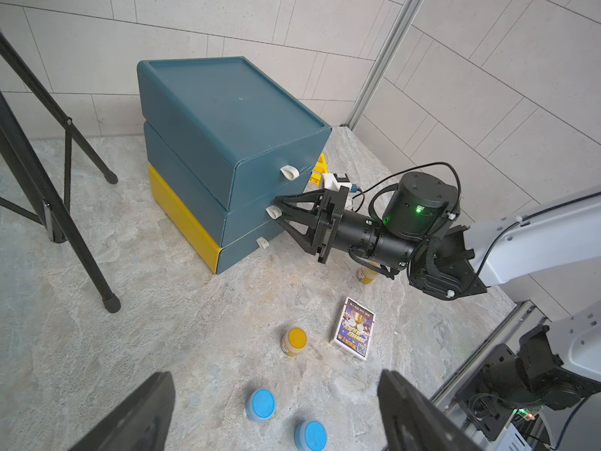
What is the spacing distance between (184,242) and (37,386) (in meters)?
0.238

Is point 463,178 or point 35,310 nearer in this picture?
point 35,310

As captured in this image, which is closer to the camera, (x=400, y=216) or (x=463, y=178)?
(x=400, y=216)

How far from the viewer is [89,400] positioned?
0.259 meters

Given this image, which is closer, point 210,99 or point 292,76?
point 210,99

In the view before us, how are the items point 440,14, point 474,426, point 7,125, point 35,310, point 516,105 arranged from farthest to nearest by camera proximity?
point 440,14 → point 516,105 → point 474,426 → point 35,310 → point 7,125

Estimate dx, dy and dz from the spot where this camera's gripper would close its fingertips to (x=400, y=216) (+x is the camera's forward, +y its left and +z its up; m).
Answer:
(0.244, -0.134, 0.064)

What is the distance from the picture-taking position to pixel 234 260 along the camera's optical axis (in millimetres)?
414

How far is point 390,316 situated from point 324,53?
62.1 centimetres

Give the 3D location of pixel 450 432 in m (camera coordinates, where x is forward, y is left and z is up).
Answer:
(0.064, -0.036, -0.047)

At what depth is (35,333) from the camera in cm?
27.4

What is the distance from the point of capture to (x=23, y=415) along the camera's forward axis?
0.232 meters

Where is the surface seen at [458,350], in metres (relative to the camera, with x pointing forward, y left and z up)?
(0.503, -0.299, -0.224)

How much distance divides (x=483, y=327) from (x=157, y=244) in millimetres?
666

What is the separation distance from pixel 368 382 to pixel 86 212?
524 mm

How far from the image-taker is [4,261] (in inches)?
11.93

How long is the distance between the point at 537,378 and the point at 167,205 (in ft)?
1.991

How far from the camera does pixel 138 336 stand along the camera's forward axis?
31.4 cm

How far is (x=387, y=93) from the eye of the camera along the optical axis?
2.630ft

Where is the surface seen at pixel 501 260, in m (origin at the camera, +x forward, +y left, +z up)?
(0.322, -0.237, -0.039)

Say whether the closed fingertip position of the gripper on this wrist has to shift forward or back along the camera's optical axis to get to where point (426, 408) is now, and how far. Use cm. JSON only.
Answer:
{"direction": "back", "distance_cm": 2.1}

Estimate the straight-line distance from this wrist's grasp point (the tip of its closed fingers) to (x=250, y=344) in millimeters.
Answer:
302

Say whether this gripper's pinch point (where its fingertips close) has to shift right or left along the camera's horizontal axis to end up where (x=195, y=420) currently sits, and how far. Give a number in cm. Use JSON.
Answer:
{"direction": "left", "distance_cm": 11.9}

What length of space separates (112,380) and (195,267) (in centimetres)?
17.3

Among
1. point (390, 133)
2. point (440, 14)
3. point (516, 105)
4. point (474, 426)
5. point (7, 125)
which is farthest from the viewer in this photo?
point (390, 133)

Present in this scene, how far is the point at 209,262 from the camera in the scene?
15.54 inches

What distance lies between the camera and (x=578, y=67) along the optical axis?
535 millimetres
